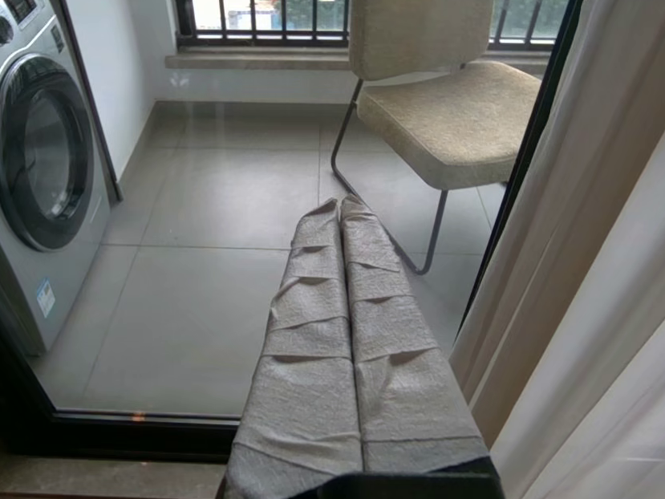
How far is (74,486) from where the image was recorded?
107.9 centimetres

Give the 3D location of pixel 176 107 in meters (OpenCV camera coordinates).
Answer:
(-0.650, -0.587, 2.120)

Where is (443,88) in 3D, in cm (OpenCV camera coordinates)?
(35.8, -52.2, 171.5)

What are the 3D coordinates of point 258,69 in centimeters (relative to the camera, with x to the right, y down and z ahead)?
(-29.4, -71.1, 203.8)

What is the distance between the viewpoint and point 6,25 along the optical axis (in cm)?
105.2

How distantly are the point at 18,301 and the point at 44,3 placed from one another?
72.8 centimetres

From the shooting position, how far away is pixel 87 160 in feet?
4.671

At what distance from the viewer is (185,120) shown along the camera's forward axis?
209.9cm

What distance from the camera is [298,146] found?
6.625 ft

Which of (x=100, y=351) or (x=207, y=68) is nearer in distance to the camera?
(x=100, y=351)

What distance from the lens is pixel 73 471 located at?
110.1cm

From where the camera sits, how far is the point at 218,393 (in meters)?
1.305

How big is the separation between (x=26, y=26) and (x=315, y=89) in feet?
3.849

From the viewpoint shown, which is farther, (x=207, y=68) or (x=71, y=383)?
(x=207, y=68)

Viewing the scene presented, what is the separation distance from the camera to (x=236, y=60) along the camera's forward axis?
6.566 feet

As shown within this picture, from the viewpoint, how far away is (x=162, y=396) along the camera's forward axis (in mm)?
1288

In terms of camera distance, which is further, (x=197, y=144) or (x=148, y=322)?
(x=197, y=144)

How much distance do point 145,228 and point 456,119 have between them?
103.9 centimetres

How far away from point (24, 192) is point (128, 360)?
508 millimetres

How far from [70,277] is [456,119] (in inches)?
46.79
